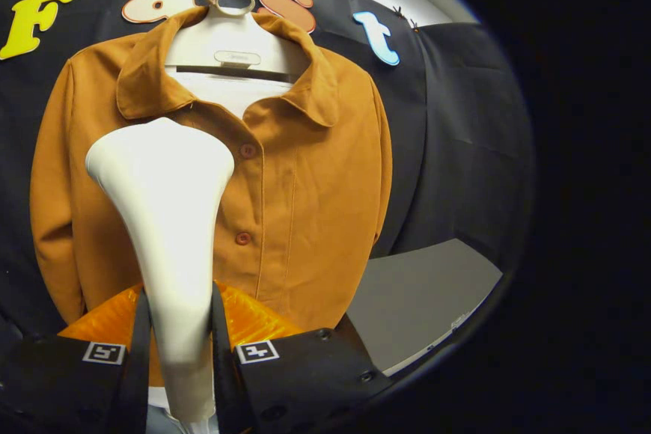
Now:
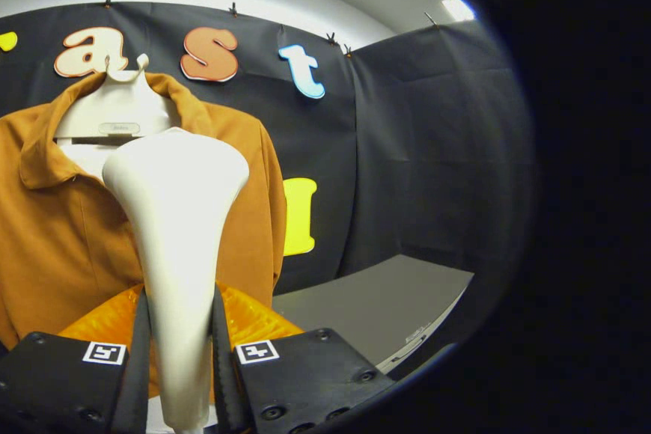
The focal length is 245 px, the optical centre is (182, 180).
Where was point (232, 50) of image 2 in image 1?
[308, 8]
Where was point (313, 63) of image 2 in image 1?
[386, 32]
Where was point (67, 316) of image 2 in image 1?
hidden
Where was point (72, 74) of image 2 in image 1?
[143, 20]
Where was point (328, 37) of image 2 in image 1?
[395, 10]
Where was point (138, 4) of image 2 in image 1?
out of view
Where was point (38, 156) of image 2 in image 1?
[146, 79]
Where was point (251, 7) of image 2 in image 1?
out of view
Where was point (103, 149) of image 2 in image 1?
[217, 78]
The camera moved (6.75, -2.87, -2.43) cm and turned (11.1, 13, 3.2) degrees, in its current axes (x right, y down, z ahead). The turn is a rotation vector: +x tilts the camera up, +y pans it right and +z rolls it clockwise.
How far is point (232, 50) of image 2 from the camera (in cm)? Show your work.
Match in image 1: (308, 8)
Lens distortion: too large to triangulate
Estimated depth ≈ 74.9 cm
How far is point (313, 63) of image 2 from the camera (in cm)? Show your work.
Match in image 1: (386, 32)
Lens distortion: too large to triangulate
Estimated depth ≈ 82.1 cm
